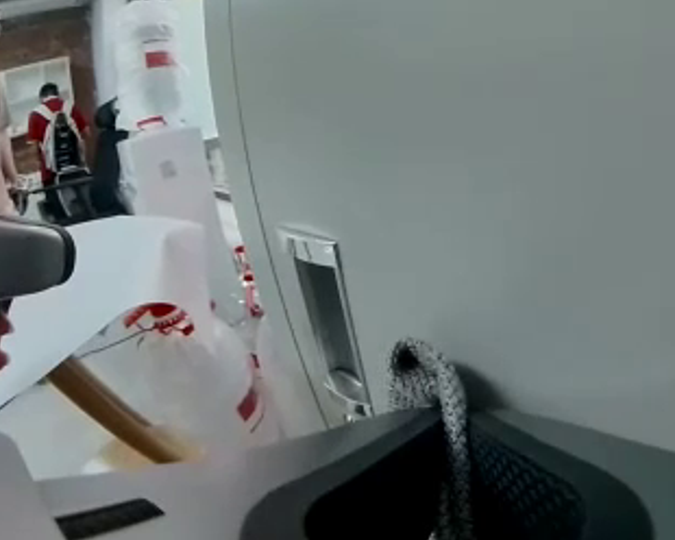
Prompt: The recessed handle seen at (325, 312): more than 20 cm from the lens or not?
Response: no

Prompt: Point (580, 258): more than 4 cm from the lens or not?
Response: yes

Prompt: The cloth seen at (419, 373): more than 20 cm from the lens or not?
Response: no

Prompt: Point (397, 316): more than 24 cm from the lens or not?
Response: no

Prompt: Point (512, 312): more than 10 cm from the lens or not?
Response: no

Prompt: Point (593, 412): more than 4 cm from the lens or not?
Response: yes

